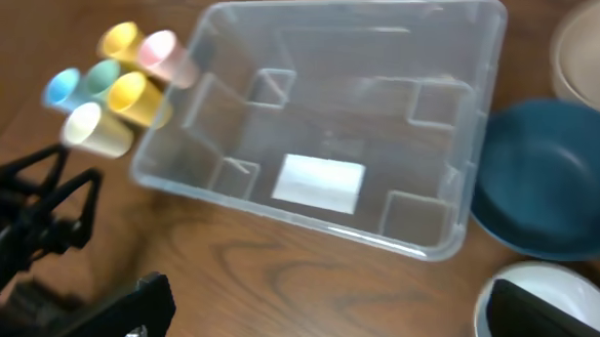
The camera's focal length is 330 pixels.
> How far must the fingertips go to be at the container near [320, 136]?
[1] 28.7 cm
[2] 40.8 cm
2
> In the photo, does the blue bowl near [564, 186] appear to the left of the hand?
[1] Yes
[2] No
2
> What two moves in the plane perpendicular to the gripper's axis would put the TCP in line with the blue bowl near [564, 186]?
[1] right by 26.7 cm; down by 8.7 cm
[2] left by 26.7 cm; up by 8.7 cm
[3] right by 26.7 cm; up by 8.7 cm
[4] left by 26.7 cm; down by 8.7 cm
1
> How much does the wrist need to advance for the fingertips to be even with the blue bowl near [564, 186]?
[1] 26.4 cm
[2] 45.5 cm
1
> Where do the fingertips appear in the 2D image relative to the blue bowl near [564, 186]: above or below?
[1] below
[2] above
1
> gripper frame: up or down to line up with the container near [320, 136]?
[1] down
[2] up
1
